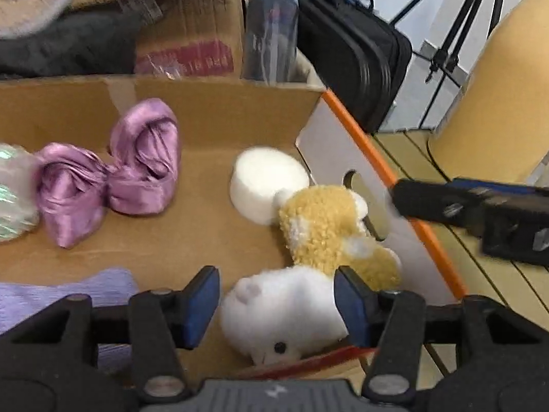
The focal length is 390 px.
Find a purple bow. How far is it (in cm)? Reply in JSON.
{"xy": [115, 171], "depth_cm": 24.6}
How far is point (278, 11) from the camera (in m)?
0.461
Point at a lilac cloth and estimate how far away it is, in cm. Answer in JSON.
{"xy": [1, 316], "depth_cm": 13.5}
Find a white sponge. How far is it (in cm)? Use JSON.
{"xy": [267, 178], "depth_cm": 28.5}
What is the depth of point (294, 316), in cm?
19.0
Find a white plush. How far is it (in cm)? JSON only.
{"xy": [279, 313], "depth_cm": 19.0}
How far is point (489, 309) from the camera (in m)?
0.084
